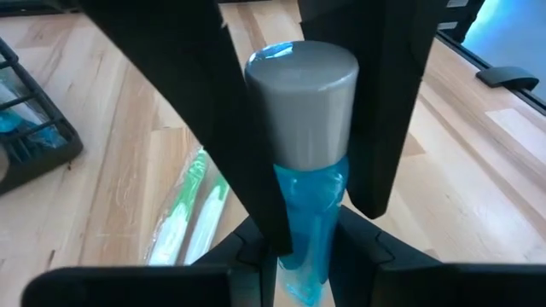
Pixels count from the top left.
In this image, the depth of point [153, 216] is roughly 182mm.
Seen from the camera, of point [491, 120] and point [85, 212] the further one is point [491, 120].
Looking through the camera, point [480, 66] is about 324mm away.
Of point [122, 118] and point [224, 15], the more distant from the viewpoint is point [224, 15].
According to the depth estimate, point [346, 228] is 77mm from the camera.
